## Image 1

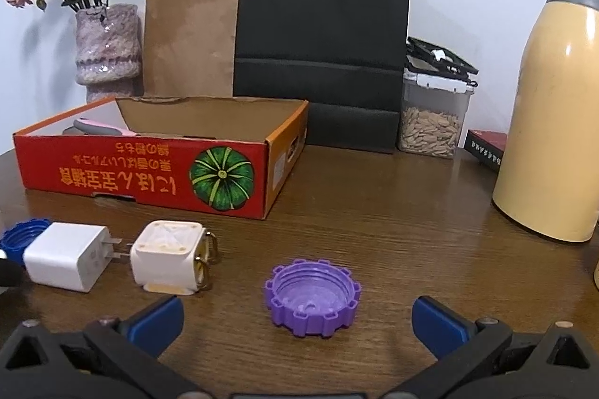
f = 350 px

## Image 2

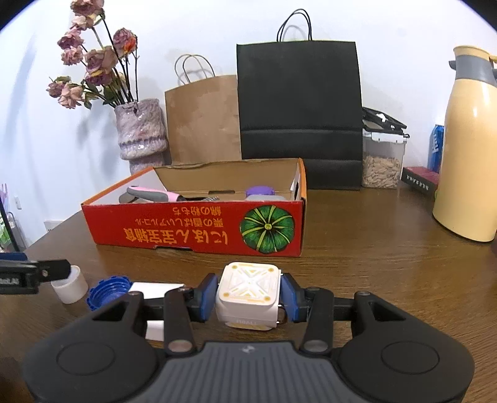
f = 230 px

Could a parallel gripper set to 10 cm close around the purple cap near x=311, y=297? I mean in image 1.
yes
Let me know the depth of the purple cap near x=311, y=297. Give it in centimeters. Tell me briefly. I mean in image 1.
Close to 19.9 cm.
